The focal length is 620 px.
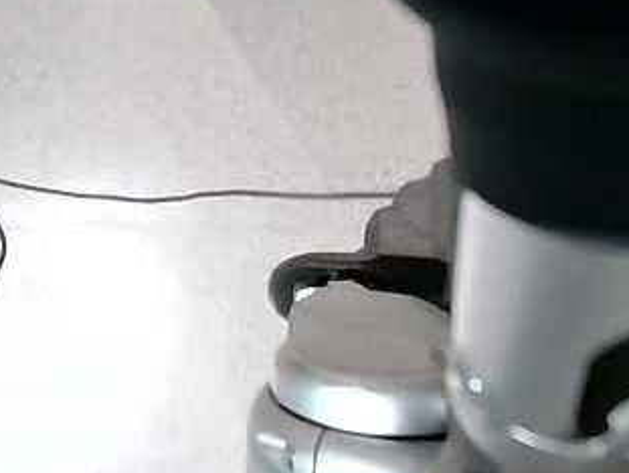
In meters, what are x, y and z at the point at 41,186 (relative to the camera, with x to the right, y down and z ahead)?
(-0.262, -0.047, 0.567)

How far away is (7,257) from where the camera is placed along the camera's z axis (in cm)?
56.0

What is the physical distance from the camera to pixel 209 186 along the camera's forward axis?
22.79 inches

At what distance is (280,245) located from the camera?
0.58 meters

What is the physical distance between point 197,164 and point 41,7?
0.23 metres

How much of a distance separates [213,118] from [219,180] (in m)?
0.06

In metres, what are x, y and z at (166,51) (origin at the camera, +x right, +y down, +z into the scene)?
(-0.145, -0.183, 0.588)

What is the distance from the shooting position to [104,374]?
1.832 feet

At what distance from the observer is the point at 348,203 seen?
1.916 feet

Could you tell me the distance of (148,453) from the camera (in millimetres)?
556

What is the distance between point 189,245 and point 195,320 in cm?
6.9

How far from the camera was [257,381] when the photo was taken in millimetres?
568

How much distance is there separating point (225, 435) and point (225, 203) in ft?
0.68

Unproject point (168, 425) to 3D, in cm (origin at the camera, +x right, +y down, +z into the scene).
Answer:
(-13.2, 16.9, 55.9)

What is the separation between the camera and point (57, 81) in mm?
577

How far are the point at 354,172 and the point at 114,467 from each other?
34.5 cm

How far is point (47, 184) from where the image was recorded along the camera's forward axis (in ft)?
1.86

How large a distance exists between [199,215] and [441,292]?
8.93 inches
